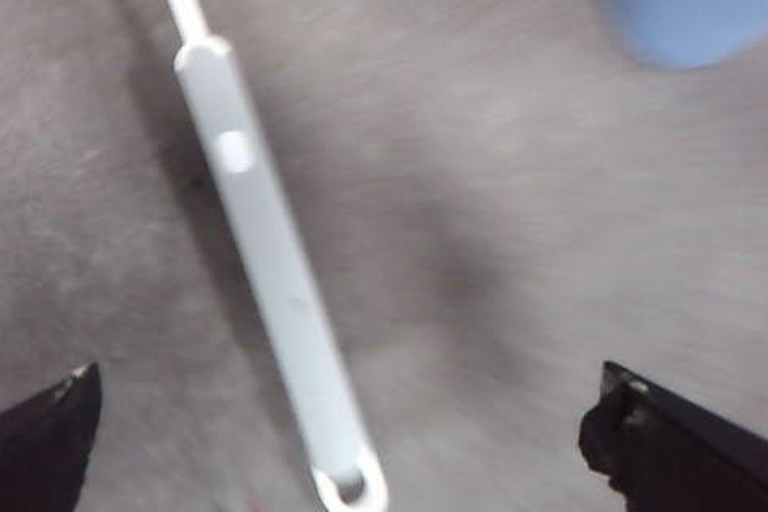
(1) Suppose you drive the end effector forward by 30 cm. Would you still come up short of the handle at 283,297?
Solution: No
(2) Side offset from my fingertips to the handle at 283,297?
Solution: Left by 2.3 cm
